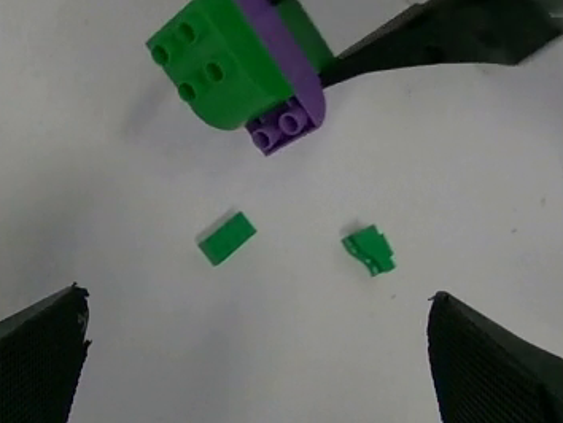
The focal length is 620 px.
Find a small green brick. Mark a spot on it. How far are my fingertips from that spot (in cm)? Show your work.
Where the fingertips would meet: pixel (254, 300), depth ≈ 14.9 cm
Small green brick: pixel (237, 229), depth ≈ 36.0 cm
Ahead = object depth − fingertip depth = 36.0 − 14.9 = 21.1 cm
Right of the fingertips ≈ -1.8 cm
Down from the fingertips ≈ -1.6 cm
Distance = √(ahead² + right² + down²) = √(21.1² + (-1.8)² + (-1.6)²) = 21.2 cm
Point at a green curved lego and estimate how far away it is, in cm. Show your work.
Location: (220, 67)
Edge pixels: (181, 12), (253, 119)
Size in the image = √((253 − 181)² + (119 − 12)²) = 129 px
Actual size ≈ 4.5 cm
Depth = focal length × actual size / size in the image = 620 × 4.5 / 129 = 21.6 cm
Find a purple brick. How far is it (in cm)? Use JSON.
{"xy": [298, 118], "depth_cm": 23.5}
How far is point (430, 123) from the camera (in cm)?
47.9
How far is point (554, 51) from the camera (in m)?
0.594
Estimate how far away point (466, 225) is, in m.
0.470
